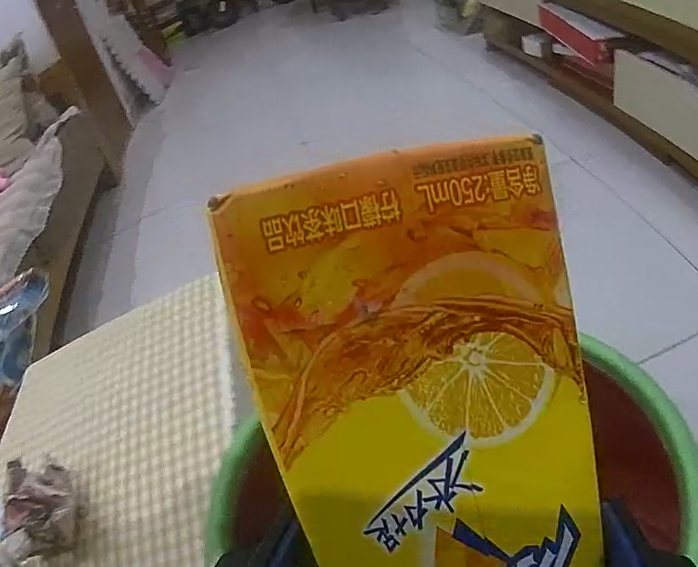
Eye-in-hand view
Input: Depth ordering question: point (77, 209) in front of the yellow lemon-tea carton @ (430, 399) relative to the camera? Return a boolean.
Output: False
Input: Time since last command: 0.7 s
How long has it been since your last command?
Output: It has been 0.7 s since your last command.
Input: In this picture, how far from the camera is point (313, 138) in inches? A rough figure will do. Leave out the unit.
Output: 66
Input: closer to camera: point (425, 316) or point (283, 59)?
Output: point (425, 316)
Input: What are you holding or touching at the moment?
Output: You appear to be holding an upside-down yellow and orange drink carton with a lemon slice pictured on it.
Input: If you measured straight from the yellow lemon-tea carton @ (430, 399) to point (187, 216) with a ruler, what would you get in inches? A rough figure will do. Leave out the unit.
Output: 62
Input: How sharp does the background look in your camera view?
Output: Somewhat soft and blurry
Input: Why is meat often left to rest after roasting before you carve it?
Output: So it keeps more of its juices
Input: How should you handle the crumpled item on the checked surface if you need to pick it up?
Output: Close on it gently from both sides, since it looks light and easily squashed.
